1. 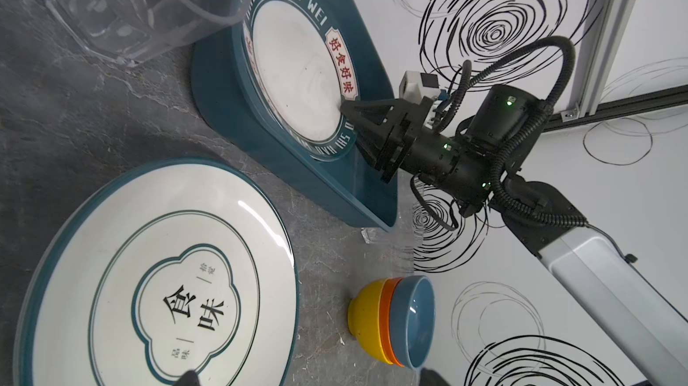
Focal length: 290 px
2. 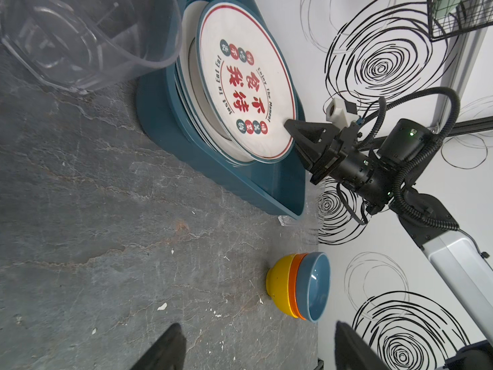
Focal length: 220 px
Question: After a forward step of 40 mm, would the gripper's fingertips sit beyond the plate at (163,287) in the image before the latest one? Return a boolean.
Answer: false

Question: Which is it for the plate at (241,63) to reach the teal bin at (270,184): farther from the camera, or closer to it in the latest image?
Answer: farther

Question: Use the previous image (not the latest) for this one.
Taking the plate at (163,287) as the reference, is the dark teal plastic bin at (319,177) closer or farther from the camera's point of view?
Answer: farther

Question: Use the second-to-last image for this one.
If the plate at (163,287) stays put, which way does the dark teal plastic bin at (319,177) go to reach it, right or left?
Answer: left

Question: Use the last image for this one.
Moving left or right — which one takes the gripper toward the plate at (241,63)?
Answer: left

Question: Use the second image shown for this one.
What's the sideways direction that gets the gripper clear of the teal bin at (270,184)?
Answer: left

